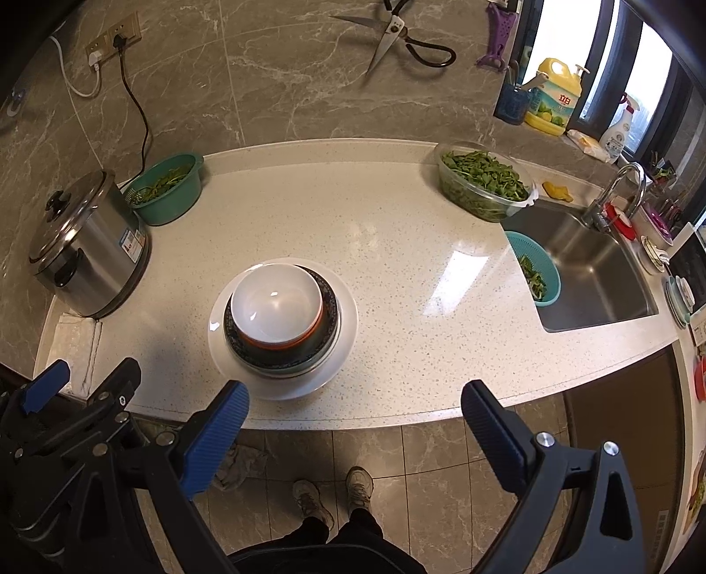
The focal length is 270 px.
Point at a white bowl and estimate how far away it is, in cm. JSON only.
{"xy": [276, 303], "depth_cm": 35.5}
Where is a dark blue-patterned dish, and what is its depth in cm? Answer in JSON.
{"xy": [270, 359], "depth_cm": 31.1}
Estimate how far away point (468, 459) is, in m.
1.059
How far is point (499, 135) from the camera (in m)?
0.545
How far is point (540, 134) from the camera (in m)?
0.516
